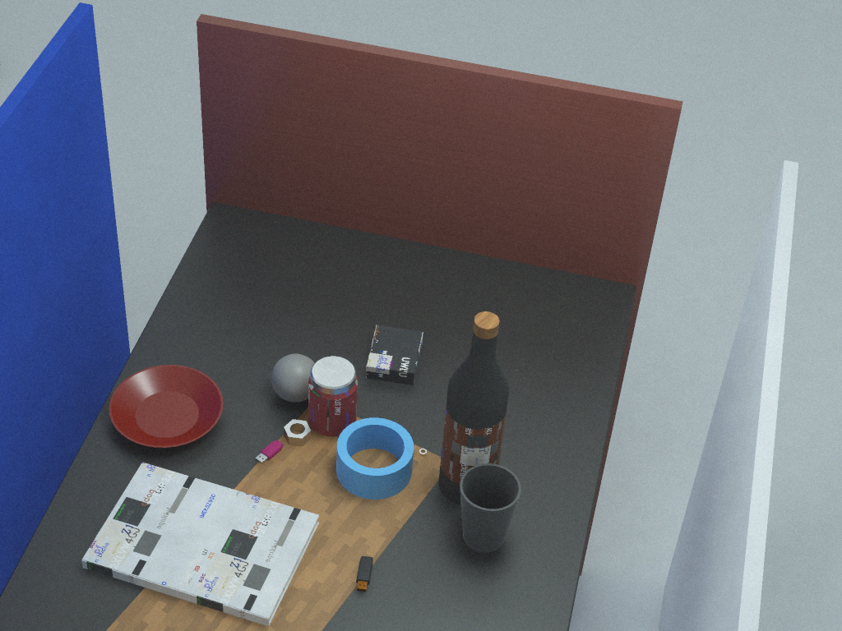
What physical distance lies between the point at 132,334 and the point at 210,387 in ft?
3.837

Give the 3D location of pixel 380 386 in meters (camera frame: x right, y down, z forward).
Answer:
(-0.057, 0.100, 2.119)

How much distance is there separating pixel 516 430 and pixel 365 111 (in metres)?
0.518

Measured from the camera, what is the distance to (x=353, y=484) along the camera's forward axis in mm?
1960

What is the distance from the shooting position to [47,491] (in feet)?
7.974

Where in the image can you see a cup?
[488,495]

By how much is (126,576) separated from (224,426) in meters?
0.280

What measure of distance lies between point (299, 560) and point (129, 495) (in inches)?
9.37

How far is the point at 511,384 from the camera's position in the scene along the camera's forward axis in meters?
2.137

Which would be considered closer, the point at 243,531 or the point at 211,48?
the point at 243,531

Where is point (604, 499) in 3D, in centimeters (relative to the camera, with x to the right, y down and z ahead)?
(35.8, 36.0, 294.2)

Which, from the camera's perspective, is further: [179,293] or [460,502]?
[179,293]

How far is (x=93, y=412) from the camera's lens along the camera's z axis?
257.3 centimetres

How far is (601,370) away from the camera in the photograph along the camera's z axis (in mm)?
2167

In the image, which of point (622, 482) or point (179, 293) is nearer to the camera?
point (179, 293)

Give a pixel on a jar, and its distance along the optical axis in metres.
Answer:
(332, 395), 1.988 metres

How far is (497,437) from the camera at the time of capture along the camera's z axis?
6.227 ft

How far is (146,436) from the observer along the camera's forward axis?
2016 mm

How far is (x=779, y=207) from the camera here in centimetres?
204.1
